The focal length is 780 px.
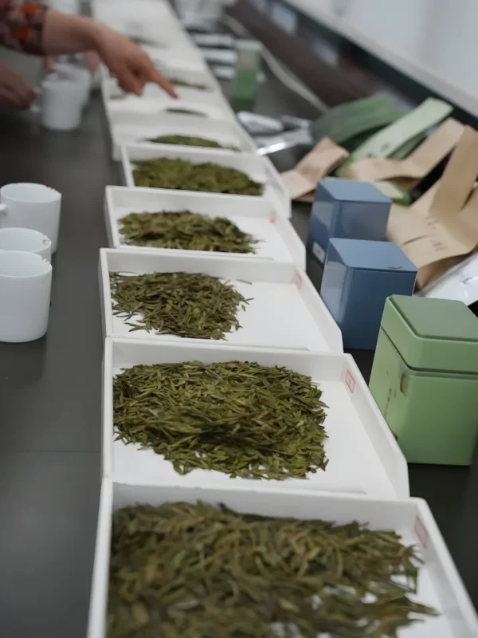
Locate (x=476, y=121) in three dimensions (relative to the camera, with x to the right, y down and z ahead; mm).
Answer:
(691, -575, 2285)

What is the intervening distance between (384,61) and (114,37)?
114 cm

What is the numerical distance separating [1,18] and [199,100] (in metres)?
0.76

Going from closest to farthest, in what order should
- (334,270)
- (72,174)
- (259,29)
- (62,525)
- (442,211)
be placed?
1. (62,525)
2. (334,270)
3. (442,211)
4. (72,174)
5. (259,29)

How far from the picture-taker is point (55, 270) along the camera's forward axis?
1.67 metres

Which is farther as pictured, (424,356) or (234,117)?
(234,117)

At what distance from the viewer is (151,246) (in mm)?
1705

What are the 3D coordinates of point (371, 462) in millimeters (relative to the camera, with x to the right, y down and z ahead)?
(193, 210, 1144)

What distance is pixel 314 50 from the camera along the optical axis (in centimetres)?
388

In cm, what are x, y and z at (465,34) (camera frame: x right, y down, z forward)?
(73, -92, 253)

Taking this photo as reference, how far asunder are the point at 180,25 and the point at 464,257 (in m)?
3.02

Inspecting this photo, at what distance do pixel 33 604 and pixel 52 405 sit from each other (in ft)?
1.32

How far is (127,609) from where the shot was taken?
32.6 inches

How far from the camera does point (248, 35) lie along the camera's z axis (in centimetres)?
471

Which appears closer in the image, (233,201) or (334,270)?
(334,270)

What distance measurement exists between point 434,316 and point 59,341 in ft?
2.15

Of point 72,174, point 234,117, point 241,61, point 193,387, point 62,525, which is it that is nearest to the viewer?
point 62,525

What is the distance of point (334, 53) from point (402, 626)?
324 centimetres

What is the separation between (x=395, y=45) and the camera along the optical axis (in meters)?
3.13

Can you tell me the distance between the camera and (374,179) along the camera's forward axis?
7.22ft

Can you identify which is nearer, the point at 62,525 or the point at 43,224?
the point at 62,525

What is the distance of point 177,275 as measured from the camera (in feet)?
5.26

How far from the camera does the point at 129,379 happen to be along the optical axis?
48.5 inches
